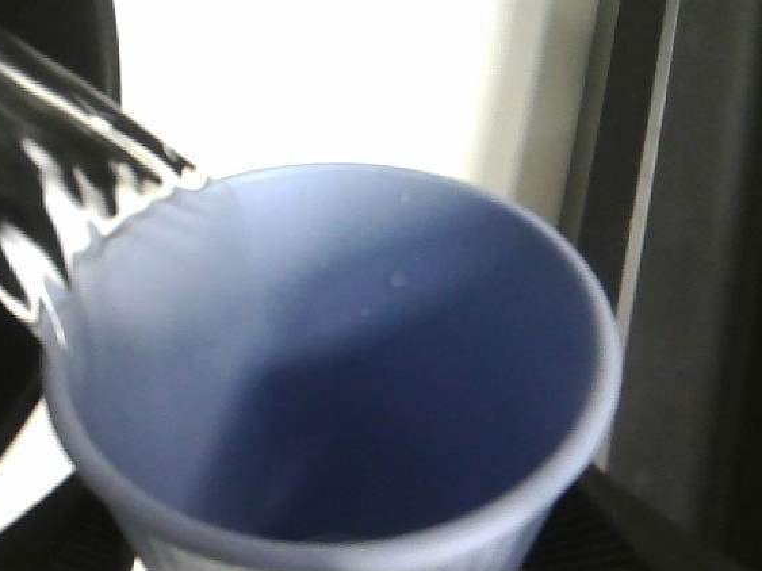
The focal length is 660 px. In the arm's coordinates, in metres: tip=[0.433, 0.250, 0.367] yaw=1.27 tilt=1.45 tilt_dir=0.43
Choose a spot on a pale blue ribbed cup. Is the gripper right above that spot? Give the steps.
Pale blue ribbed cup: at (343, 407)
Where the gripper would land: (175, 464)
Gap right in the image ≈ 0.020 m
Gap up in the image ≈ -0.022 m, after correcting for the viewing angle (in raw pixels, the point is above the landing spot)
Image right, in the arm's axes = (cos(yaw), sin(yaw)) = (cos(1.27), sin(1.27)) = (0.296, 0.955)
Image up, in the arm's axes = (-sin(yaw), cos(yaw)) = (-0.955, 0.296)
Move = gap right × image right + gap up × image up = 0.020 × (0.296, 0.955) + (-0.022) × (-0.955, 0.296) = (0.027, 0.013) m
Target = tip + move = (0.433, 0.250) + (0.027, 0.013) = (0.460, 0.263) m
Distance to move = √(0.027² + 0.013²) = 0.030 m
Lined up (within 0.02 m)? 0.030 ≥ 0.02, so no
